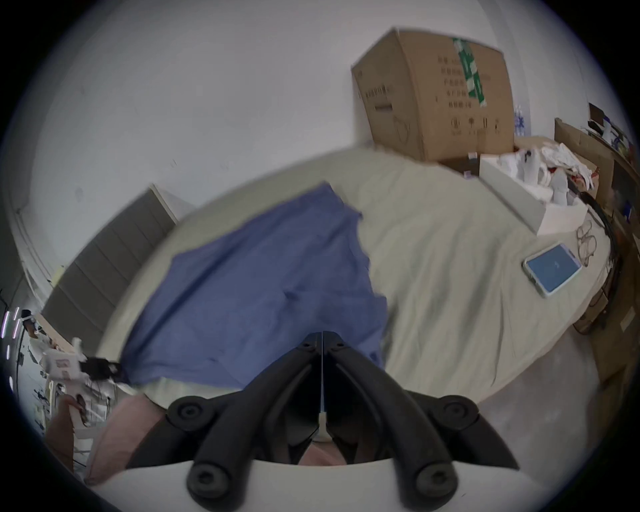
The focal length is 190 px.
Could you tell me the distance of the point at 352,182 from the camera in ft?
1.817

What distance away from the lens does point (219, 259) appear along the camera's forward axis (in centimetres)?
45.3

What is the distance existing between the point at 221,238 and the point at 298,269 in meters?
0.353

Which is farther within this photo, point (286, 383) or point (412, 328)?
point (412, 328)

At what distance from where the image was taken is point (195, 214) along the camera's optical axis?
3.532ft

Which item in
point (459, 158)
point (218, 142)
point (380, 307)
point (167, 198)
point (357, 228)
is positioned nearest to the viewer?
point (380, 307)

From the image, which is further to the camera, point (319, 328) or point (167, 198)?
point (167, 198)

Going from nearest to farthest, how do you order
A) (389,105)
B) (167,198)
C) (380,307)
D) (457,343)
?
(457,343)
(380,307)
(389,105)
(167,198)

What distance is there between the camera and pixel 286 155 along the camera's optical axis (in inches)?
40.36

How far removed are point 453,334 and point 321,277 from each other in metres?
0.204

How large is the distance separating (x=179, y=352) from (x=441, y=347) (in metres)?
0.410

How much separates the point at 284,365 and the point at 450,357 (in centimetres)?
18.8

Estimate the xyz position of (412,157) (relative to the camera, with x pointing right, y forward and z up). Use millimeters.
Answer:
(351, 603, 376)

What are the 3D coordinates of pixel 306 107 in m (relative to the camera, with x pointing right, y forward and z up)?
(-0.073, 0.849, 0.832)

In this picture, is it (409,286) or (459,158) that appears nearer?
(409,286)

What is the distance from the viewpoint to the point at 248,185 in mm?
1055

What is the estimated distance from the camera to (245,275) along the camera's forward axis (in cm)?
36.2

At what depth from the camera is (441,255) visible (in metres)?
0.258

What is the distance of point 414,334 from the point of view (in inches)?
7.55

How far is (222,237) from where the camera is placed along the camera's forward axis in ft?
1.810

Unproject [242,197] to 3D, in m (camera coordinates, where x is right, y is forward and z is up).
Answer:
(-0.385, 0.865, 0.293)

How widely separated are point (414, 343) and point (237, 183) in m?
1.257

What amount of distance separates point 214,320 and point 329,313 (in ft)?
0.700
